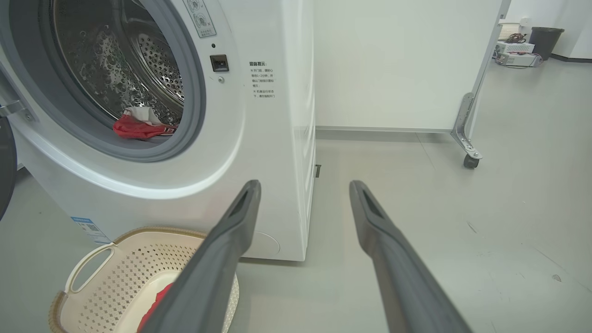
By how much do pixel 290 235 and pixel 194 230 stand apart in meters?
0.207

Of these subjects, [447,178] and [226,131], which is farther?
[447,178]

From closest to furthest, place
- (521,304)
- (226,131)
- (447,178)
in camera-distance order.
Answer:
(226,131) < (521,304) < (447,178)

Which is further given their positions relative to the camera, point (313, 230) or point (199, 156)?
point (313, 230)

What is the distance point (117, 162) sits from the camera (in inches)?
16.29

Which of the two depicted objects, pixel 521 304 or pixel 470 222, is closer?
pixel 521 304

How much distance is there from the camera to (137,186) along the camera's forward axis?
0.441m

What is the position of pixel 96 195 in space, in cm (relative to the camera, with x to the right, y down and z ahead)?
(-40.7, 2.3, 45.1)

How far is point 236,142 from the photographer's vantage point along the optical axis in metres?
0.352

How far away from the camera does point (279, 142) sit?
1.098 ft

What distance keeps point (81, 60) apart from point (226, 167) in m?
0.384

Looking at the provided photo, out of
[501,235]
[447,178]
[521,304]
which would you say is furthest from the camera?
[447,178]

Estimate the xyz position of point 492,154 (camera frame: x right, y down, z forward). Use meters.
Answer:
(0.780, -0.117, 0.868)

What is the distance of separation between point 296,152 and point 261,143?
0.057 m

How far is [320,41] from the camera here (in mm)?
771

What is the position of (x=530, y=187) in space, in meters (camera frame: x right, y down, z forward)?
(0.775, 0.011, 0.708)

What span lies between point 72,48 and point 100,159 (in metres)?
0.221

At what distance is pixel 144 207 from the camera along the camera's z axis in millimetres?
454

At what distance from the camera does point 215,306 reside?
0.204ft

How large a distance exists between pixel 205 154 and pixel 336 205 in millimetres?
453

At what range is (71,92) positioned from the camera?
402mm

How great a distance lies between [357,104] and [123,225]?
2.779ft

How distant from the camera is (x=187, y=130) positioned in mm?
355
